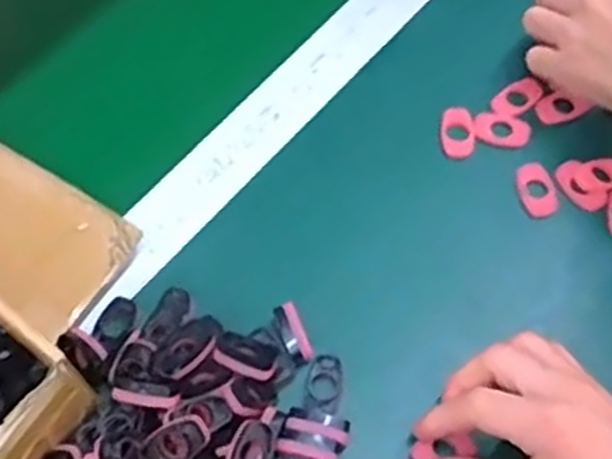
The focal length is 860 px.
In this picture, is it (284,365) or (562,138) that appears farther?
(562,138)

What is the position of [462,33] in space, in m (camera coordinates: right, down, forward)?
(0.099, -0.125, 0.546)

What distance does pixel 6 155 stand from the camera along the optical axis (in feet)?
1.719

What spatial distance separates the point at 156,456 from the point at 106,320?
96mm

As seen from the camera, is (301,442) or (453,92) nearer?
(301,442)

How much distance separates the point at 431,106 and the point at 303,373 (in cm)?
18.3

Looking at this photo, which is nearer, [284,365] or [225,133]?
[284,365]

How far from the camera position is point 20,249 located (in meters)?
0.489

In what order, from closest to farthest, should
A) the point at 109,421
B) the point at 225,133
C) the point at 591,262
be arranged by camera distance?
the point at 109,421 < the point at 591,262 < the point at 225,133

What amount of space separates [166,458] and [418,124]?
9.64 inches

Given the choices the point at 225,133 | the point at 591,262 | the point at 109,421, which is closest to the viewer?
the point at 109,421

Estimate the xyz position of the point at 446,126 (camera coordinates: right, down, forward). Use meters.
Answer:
(0.085, -0.063, 0.521)

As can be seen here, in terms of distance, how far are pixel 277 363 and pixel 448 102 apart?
0.194 metres

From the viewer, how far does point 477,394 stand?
40.1cm

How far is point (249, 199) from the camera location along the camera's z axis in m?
0.507

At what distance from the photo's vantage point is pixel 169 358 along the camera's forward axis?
0.443 m

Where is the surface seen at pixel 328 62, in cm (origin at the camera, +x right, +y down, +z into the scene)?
(1.4, -10.5, 54.4)

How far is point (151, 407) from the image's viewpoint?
419 millimetres

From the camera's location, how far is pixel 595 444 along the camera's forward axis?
1.242ft

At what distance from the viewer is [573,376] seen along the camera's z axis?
1.351ft

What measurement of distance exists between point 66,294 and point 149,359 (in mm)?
71

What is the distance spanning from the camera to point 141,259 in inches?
19.16

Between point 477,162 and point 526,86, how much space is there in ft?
0.203
